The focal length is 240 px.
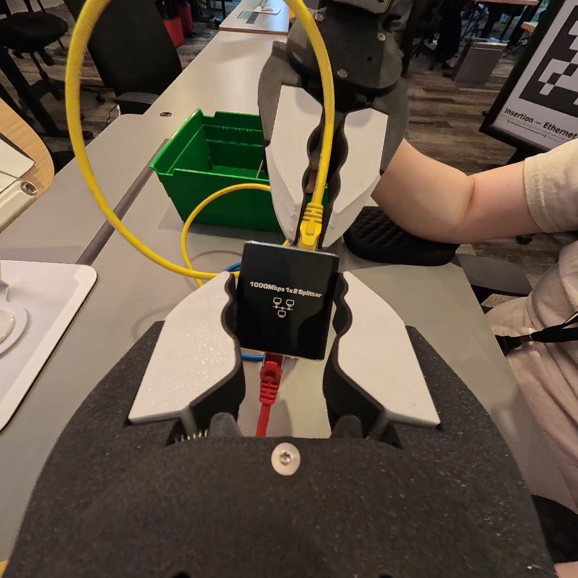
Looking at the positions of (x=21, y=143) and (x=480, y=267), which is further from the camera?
(x=480, y=267)

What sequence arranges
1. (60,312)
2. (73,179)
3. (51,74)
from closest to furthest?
(60,312), (73,179), (51,74)

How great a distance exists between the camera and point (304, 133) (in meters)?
0.138

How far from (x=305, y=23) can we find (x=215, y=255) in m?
0.303

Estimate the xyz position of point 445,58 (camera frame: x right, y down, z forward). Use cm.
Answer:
(224.2, -328.6, 346.3)

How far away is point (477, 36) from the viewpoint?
378.8cm

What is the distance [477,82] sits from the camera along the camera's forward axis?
3.207m

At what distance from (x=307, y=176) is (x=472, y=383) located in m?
0.314

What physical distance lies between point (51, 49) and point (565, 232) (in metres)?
5.681

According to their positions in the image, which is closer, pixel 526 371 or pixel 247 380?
pixel 247 380

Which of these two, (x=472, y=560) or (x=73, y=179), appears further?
(x=73, y=179)

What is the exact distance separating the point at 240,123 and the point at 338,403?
53.4cm

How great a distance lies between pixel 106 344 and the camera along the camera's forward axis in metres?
0.291

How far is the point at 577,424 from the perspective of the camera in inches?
11.36

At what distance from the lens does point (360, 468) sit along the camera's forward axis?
0.048 m

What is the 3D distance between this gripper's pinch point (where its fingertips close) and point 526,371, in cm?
40.2

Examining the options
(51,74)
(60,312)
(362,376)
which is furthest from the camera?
(51,74)

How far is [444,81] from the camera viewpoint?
3256 mm

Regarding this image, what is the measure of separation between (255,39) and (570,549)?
1955mm

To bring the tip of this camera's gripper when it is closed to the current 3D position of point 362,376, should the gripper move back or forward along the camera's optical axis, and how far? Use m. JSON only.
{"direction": "back", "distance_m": 0.073}

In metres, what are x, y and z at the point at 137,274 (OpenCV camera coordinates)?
(-0.221, -0.022, 0.353)

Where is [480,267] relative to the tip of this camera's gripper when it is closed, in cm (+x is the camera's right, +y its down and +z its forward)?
(43.1, -4.0, 40.0)

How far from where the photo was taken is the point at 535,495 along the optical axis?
8.76 inches

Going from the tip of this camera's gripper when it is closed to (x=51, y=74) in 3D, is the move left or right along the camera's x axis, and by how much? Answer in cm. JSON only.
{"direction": "left", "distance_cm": 256.8}

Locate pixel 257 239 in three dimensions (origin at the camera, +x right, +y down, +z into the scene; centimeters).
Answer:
(-5.4, -8.3, 40.9)

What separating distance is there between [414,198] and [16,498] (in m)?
0.524

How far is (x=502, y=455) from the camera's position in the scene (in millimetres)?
54
